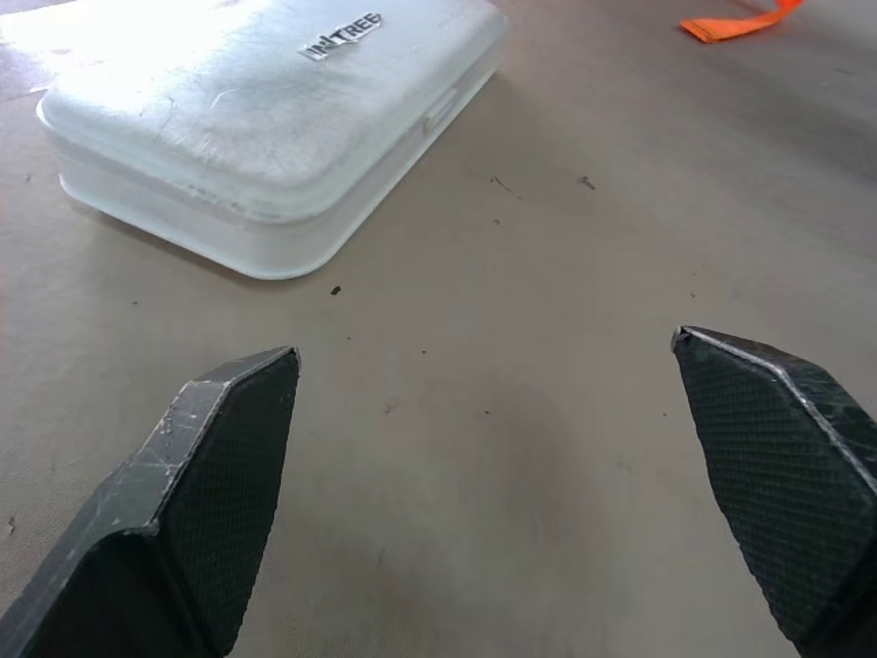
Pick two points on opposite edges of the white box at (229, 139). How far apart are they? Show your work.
Physical size ≈ 12.1 cm
Edge pixels: (51, 139), (435, 139)
Size in pixels = 435 − 51 = 384 px
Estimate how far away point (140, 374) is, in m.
0.131
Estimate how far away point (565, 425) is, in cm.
14.2
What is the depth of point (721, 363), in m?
0.086
